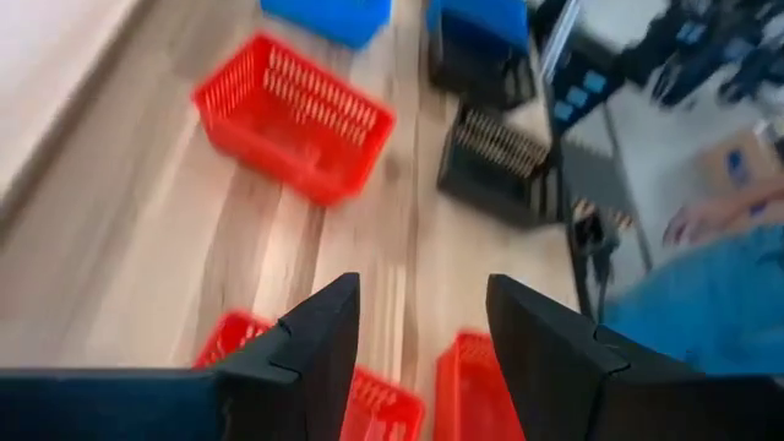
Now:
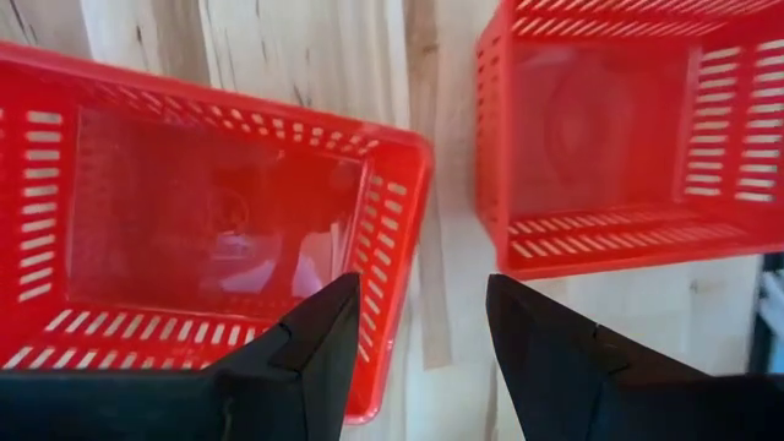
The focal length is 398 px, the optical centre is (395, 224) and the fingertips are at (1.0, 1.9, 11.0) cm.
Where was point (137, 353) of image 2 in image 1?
out of view
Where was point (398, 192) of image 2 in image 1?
[401, 426]
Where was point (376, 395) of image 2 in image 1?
out of view
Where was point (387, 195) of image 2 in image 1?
[393, 429]
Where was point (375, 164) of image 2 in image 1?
[386, 410]
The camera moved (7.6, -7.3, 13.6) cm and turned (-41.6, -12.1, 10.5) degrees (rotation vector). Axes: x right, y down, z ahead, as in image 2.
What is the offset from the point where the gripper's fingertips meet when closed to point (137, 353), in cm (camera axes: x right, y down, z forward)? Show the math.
Match in image 1: out of view, so can't triangulate
Depth: about 16.1 cm
Right of the camera = (x - centre x) * depth / focal length = (137 - 395) * 16.1 / 398 = -10.4 cm
Down from the camera = (y - centre y) * depth / focal length = (353 - 224) * 16.1 / 398 = 5.2 cm
Offset = (right, down, depth) - fingertips = (-10.4, 5.2, 16.1) - (1.0, 1.9, 11.0) = (-11.4, 3.3, 5.1) cm
If I closed now, would that point be between the fingertips? no
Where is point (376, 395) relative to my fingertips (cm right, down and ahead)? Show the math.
Match in image 1: out of view, so can't triangulate
Depth: about 16.0 cm
Right of the camera = (x - centre x) * depth / focal length = (376 - 395) * 16.0 / 398 = -0.8 cm
Down from the camera = (y - centre y) * depth / focal length = (395 - 224) * 16.0 / 398 = 6.9 cm
Offset = (right, down, depth) - fingertips = (-0.8, 6.9, 16.0) - (1.0, 1.9, 11.0) = (-1.8, 5.0, 5.0) cm
If I closed now, would that point be between the fingertips? no
